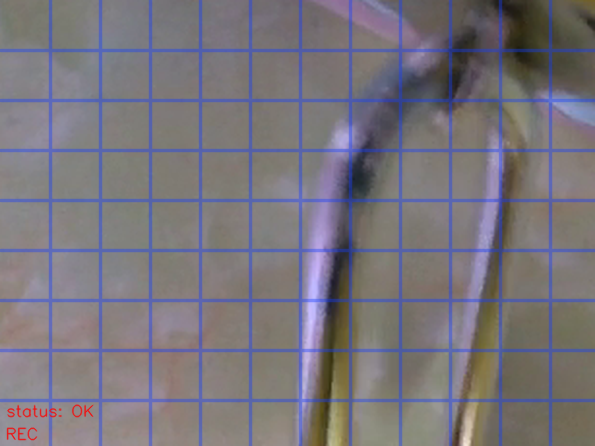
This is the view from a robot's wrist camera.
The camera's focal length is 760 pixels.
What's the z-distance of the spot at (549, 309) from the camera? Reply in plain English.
The range from the camera to the spot at (549, 309) is 9.1cm.
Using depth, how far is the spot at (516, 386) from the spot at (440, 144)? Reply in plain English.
The straight-line distance between the spot at (516, 386) and the spot at (440, 144) is 3.2cm.
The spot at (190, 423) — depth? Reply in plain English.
From where the picture was taken, the spot at (190, 423) is about 10.4cm away.
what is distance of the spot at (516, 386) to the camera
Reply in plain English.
The camera's distance to the spot at (516, 386) comes out to 9.2cm.
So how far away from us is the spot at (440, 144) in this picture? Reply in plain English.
Seen from the camera, the spot at (440, 144) lies at a depth of 9.5cm.
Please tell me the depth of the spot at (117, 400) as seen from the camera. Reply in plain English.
The range from the camera to the spot at (117, 400) is 10.6cm.
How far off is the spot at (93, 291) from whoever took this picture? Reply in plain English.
The camera depth at the spot at (93, 291) is 10.7cm.
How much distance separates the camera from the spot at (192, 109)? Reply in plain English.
The z-distance from the camera to the spot at (192, 109) is 10.3cm.
